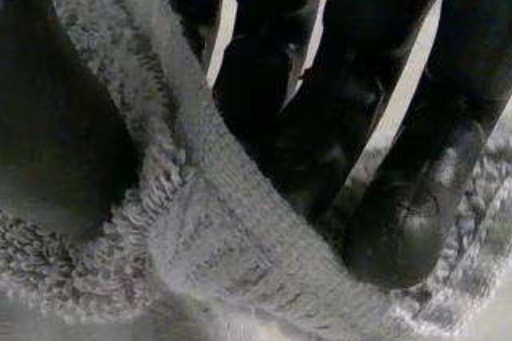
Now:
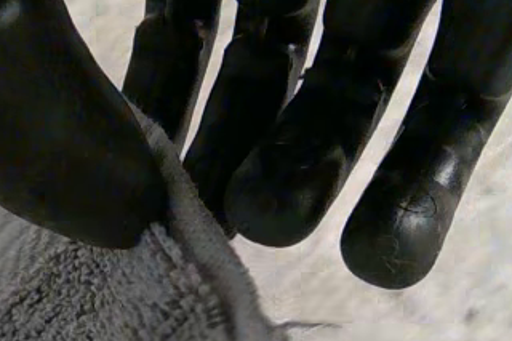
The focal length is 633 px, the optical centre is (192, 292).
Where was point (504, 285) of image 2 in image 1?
out of view
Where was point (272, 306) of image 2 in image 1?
[482, 311]
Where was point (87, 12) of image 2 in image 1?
hidden
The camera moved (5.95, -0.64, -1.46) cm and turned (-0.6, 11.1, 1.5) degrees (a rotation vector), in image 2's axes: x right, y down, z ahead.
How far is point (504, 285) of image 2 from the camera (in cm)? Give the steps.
Same point in image 1: out of view, so can't triangulate
Estimated depth ≈ 52.8 cm
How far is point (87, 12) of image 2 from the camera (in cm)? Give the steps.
Same point in image 1: hidden, so can't triangulate
Estimated depth ≈ 59.7 cm
